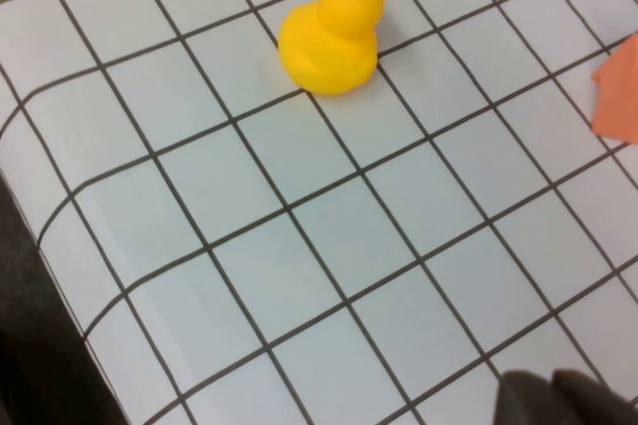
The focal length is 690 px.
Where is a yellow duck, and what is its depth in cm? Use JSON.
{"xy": [333, 35], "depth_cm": 30.6}
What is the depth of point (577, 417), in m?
0.094
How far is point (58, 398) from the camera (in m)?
0.704
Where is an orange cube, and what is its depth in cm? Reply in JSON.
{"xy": [618, 96], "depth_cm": 31.1}
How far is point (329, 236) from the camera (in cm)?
29.1
